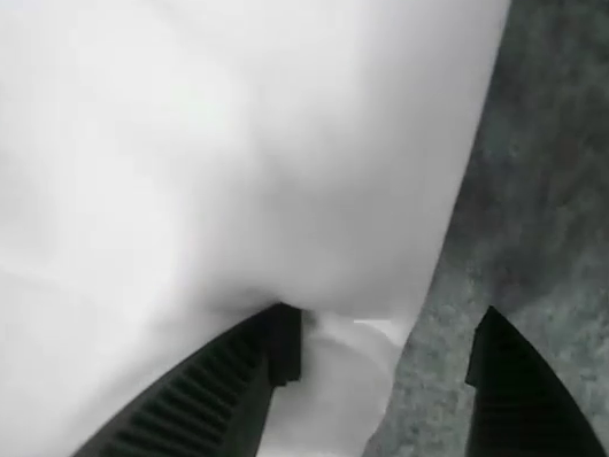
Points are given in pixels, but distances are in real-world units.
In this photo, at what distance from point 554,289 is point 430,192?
0.041 meters

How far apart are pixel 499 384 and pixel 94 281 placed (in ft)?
0.305

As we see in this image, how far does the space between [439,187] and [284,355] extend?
52mm

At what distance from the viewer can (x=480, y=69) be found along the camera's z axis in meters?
0.101

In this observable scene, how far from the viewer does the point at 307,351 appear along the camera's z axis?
127 millimetres

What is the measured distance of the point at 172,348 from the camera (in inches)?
5.17

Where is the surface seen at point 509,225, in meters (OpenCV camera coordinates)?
(0.046, -0.001, 0.116)

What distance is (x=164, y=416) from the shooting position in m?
0.091

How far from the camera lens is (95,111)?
11.0 cm

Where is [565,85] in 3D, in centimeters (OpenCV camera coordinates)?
(5.3, -2.9, 10.2)

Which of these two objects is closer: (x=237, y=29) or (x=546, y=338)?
(x=237, y=29)

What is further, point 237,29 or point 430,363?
point 430,363

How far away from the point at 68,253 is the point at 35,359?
32 mm

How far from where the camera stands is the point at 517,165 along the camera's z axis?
4.32 inches

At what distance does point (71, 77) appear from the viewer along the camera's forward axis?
0.107m

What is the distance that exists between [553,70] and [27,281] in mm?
126

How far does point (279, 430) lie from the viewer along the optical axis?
136mm

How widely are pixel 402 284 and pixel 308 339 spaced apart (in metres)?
0.027

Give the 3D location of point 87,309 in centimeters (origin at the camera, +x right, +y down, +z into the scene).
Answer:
(-5.2, 2.0, 12.9)

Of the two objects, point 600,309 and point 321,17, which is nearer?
point 321,17

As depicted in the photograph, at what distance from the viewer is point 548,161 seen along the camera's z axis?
0.357 ft
